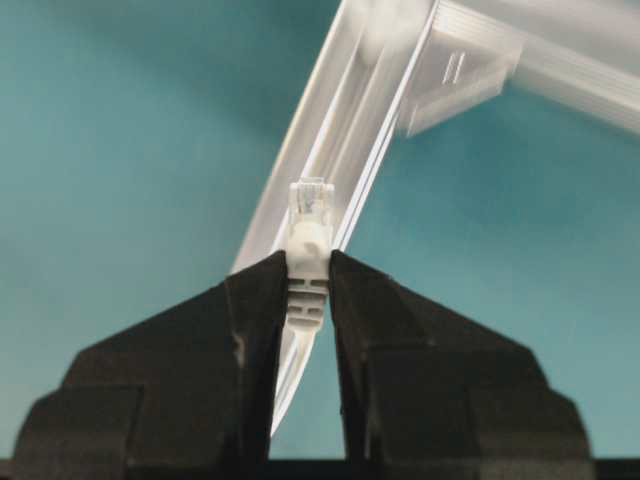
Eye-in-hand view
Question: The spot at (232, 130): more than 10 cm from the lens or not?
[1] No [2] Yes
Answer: [2]

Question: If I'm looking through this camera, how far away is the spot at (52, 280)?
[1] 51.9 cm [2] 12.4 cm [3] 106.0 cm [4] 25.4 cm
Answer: [4]

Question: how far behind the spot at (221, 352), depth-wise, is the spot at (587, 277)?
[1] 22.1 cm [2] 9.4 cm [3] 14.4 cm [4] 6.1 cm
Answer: [3]

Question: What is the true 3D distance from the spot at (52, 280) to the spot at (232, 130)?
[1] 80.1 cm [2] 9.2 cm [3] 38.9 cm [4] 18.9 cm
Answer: [2]

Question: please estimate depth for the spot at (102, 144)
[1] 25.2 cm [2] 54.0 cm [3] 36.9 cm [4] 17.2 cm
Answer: [1]

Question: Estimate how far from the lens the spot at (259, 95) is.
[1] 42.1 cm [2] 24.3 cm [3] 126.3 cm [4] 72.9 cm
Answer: [2]

